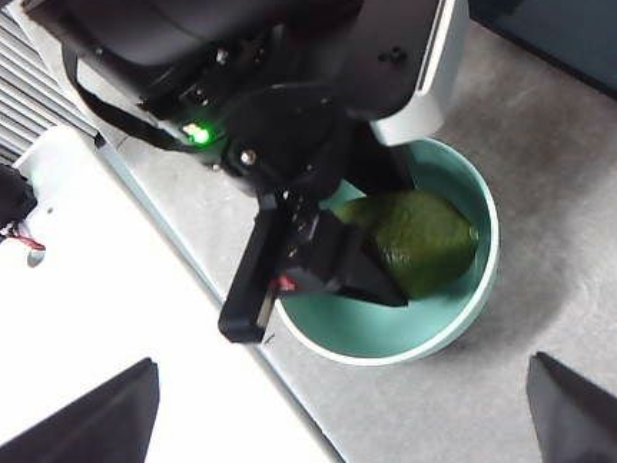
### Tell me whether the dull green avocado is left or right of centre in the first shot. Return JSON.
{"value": "right"}

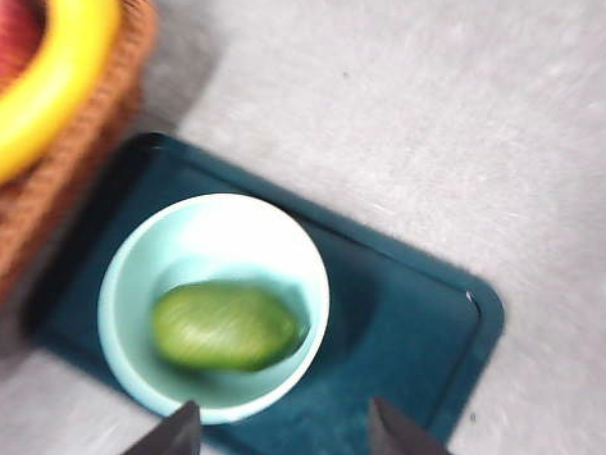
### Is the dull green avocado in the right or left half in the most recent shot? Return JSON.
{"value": "left"}

